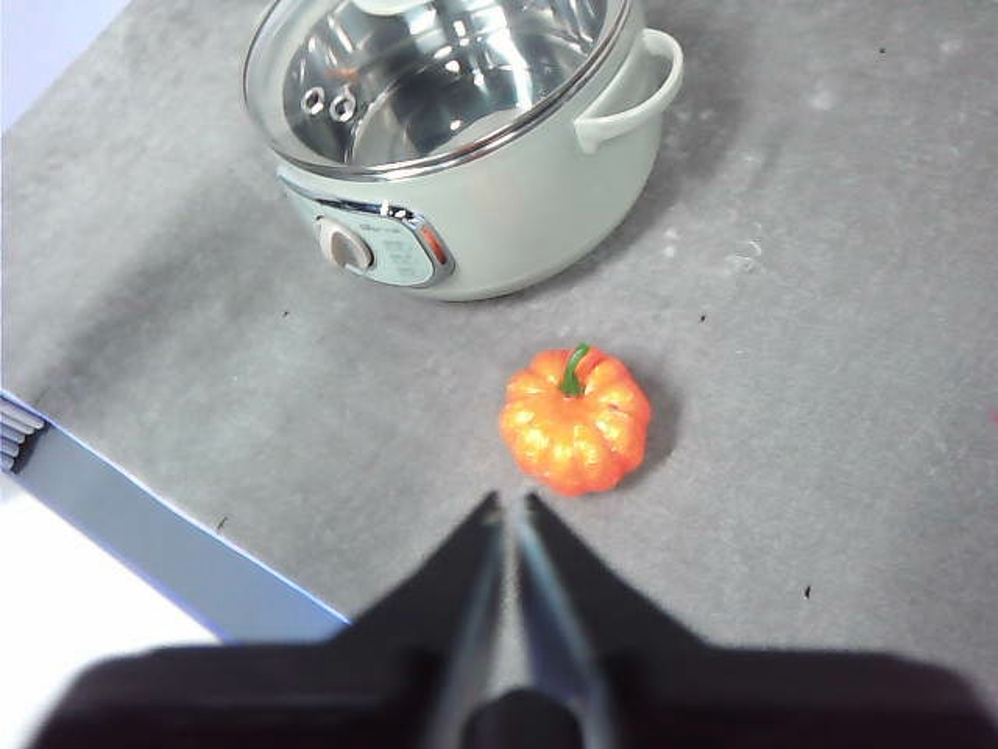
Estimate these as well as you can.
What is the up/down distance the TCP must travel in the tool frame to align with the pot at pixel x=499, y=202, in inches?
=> Just 0.8 inches up.
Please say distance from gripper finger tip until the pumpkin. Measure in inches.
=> About 9.2 inches straight-line.
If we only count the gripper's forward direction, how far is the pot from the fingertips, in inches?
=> Roughly 10.7 inches.
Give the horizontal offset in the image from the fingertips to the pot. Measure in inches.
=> Around 0.2 inches left.
